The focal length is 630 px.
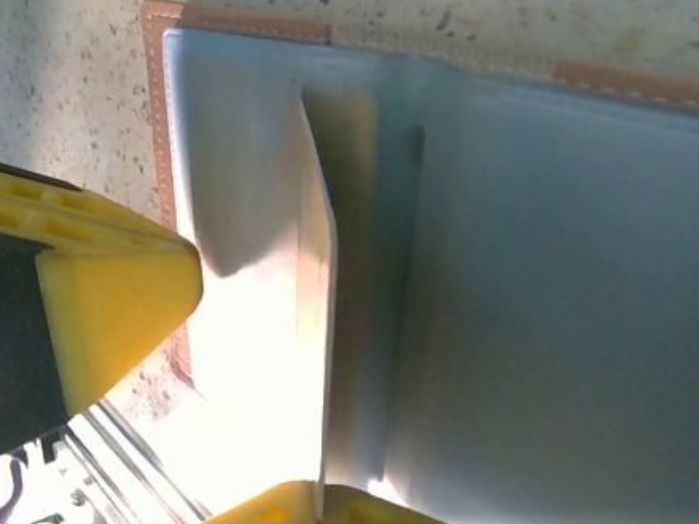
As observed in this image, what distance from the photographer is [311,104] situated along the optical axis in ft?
0.365

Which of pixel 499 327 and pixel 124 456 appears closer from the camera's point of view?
pixel 499 327

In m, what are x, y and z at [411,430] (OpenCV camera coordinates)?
(0.012, 0.033, 0.121)

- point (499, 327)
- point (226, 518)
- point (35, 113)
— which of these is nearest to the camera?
point (226, 518)

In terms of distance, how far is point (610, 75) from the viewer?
0.082 metres

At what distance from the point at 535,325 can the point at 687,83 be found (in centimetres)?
3.7

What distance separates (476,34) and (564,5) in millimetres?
13

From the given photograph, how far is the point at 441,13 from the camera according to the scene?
0.316 ft

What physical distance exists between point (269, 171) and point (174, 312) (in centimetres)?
3.7

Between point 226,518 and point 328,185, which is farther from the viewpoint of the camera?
point 328,185

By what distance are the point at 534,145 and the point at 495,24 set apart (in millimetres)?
19

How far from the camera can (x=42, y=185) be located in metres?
0.141

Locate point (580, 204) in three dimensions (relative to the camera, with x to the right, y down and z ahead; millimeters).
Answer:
(30, -7, 83)

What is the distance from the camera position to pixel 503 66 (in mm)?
92

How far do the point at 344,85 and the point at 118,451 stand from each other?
21.1cm

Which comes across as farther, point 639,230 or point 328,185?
point 328,185

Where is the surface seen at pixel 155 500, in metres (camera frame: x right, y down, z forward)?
(-0.078, 0.095, 0.241)

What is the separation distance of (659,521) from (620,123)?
0.177 ft

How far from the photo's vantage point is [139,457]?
0.241 meters

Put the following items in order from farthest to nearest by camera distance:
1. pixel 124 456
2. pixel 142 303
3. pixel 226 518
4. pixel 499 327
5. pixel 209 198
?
pixel 124 456, pixel 209 198, pixel 142 303, pixel 499 327, pixel 226 518

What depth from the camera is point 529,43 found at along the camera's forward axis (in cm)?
8.8

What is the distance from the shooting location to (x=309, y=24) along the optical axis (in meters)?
0.116

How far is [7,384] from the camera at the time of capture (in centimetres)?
11.0
